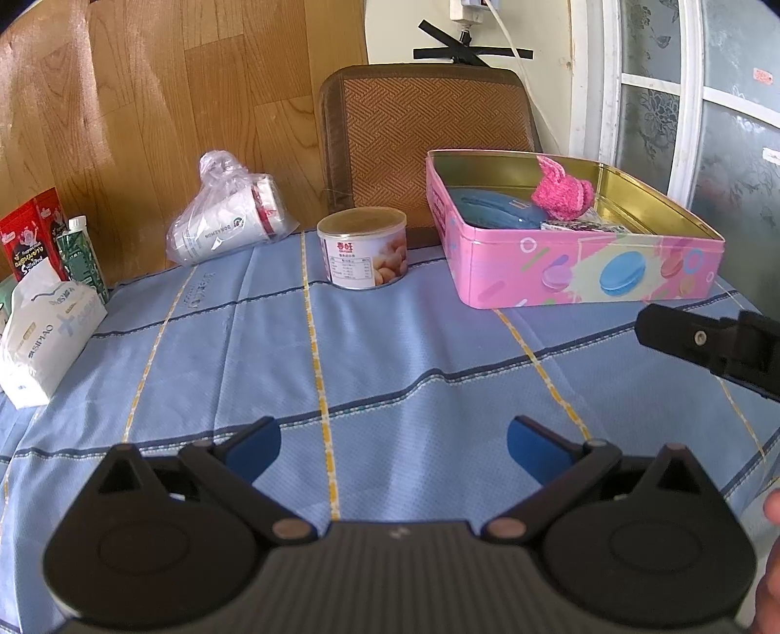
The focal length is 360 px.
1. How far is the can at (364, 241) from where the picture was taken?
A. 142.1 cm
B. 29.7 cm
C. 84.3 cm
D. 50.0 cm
B.
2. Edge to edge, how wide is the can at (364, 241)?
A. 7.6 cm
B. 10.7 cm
A.
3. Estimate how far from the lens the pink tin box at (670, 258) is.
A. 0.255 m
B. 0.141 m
A.
